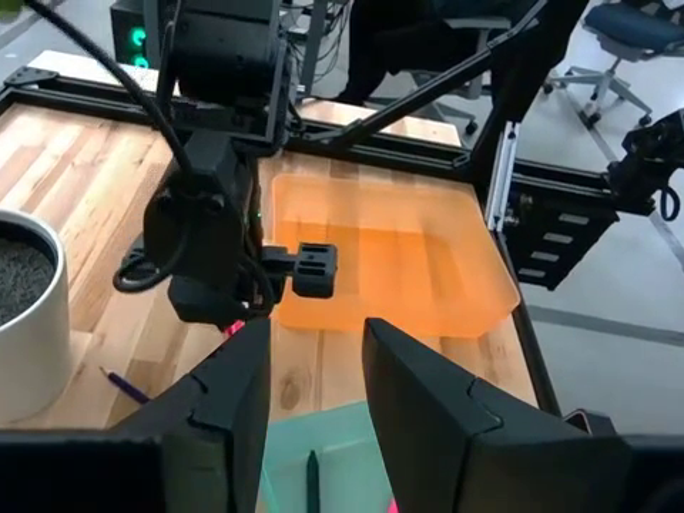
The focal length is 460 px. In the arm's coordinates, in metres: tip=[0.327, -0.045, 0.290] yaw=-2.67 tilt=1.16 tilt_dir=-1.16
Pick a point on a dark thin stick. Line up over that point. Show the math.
Dark thin stick: at (121, 385)
Going straight down, the gripper lands: below the image
Error right in the image ≈ -0.120 m
Error up in the image ≈ 0.156 m
Image right, in the arm's axes = (cos(yaw), sin(yaw)) = (cos(-2.67), sin(-2.67)) = (-0.891, -0.454)
Image up, in the arm's axes = (-sin(yaw), cos(yaw)) = (0.454, -0.891)
Move = error right × image right + error up × image up = -0.120 × (-0.891, -0.454) + 0.156 × (0.454, -0.891) = (0.178, -0.085) m
Target = tip + move = (0.327, -0.045) + (0.178, -0.085) = (0.505, -0.130) m
Distance to move = √(0.178² + (-0.085)²) = 0.197 m
Already lined up (within 0.02 m)? 0.197 ≥ 0.02, so no
